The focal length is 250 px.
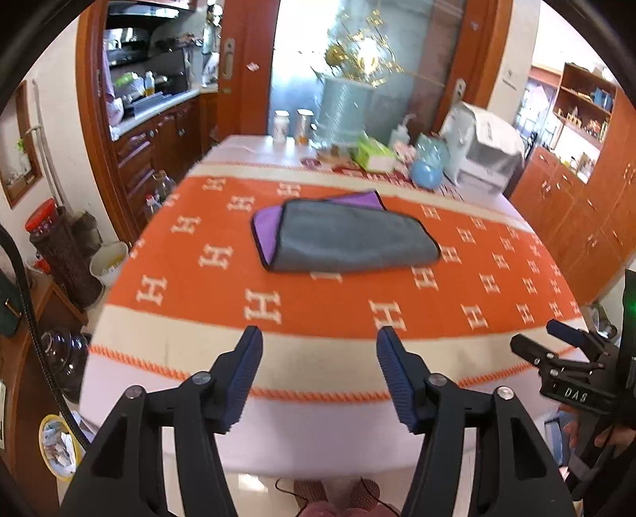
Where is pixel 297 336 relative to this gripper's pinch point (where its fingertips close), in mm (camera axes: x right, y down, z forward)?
(-24, 48, 166)

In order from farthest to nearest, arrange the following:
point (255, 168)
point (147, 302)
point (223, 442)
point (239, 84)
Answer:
point (239, 84) > point (255, 168) > point (147, 302) > point (223, 442)

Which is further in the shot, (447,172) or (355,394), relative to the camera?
(447,172)

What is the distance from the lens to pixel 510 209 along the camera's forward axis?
28.52 inches

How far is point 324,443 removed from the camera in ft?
0.703

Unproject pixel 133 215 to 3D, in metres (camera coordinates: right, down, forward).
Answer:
(-1.048, -0.309, 1.086)

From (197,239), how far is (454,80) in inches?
37.44

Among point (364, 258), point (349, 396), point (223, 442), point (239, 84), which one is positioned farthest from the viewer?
point (239, 84)

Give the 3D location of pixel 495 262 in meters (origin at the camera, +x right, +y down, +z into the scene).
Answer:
(0.425, -0.018, 0.468)

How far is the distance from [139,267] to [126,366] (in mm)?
169

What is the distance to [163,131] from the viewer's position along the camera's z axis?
125.7 centimetres

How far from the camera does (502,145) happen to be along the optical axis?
546 millimetres

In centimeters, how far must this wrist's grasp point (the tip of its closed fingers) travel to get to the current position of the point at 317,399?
16.0

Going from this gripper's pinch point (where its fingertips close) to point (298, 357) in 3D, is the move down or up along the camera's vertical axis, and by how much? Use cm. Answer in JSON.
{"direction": "down", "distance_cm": 7.0}

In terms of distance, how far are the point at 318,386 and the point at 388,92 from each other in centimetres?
88.1

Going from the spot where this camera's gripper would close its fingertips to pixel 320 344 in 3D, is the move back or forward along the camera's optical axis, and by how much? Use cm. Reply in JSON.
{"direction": "forward", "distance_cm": 16.3}

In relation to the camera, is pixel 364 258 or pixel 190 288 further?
pixel 364 258

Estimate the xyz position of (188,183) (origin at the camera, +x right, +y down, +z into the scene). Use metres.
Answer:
(-0.302, -0.204, 0.496)

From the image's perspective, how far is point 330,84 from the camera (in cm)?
48.3

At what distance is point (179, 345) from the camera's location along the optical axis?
260 mm

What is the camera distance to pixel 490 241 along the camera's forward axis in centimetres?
52.5

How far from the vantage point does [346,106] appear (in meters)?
0.512

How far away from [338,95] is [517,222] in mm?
748

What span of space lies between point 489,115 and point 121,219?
5.549 feet

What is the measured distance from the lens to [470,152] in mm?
613

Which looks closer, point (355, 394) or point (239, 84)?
point (355, 394)

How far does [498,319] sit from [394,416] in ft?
0.929
